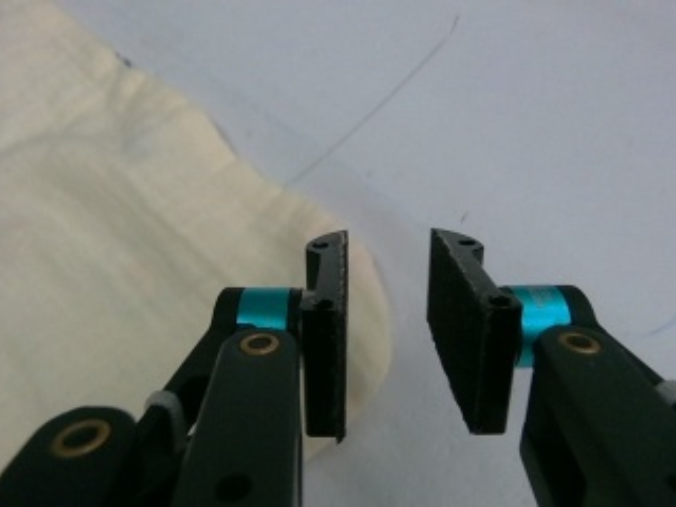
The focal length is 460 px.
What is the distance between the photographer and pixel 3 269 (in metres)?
0.16

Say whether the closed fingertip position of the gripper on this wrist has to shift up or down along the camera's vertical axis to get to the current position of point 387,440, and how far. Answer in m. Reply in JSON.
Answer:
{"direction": "down", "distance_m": 0.048}

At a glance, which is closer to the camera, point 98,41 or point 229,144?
point 229,144

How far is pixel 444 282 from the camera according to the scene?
9.5 cm

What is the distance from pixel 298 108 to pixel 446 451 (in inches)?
5.29

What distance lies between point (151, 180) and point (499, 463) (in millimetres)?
150

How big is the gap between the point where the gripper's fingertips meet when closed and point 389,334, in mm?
40

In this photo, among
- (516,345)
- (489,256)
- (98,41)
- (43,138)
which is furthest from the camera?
(98,41)

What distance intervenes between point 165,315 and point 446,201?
104mm

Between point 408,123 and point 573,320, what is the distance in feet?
0.40

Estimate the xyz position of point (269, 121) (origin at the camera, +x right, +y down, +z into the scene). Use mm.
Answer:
(-27, -52, 181)

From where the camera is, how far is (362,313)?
0.15 meters

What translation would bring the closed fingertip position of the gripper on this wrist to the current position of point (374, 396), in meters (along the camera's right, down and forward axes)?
(0.001, 0.037, 0.027)

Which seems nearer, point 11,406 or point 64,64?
point 11,406

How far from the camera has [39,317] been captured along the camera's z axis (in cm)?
15.0

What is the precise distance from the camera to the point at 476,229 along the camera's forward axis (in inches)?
6.35

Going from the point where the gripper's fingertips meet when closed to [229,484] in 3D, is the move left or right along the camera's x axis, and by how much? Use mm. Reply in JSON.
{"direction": "left", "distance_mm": 21}

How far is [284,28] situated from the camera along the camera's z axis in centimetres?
20.2

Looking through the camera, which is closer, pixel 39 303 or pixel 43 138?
pixel 39 303

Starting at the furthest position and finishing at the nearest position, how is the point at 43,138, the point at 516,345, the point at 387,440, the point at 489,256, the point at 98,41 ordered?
the point at 98,41 → the point at 43,138 → the point at 489,256 → the point at 387,440 → the point at 516,345

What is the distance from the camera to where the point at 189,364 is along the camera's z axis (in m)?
0.07

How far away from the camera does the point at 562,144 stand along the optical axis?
0.17m

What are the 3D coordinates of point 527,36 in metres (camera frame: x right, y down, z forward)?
(0.083, -0.095, 0.199)

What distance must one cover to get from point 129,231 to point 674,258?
0.19 meters

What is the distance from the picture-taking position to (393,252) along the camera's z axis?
158mm

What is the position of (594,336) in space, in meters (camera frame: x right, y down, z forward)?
(0.039, 0.013, 0.069)

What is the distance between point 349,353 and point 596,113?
0.14 metres
